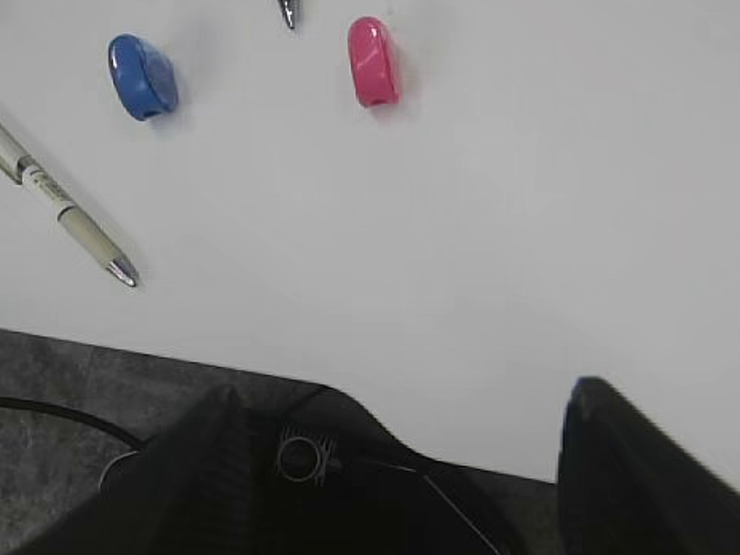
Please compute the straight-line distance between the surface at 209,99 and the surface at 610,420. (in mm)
352 millimetres
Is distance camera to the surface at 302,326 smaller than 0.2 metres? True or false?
false
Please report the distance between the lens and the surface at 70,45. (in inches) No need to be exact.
17 inches
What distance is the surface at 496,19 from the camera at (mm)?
386 millimetres
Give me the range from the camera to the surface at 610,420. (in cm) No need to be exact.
10 centimetres
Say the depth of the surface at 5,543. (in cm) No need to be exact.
123 centimetres
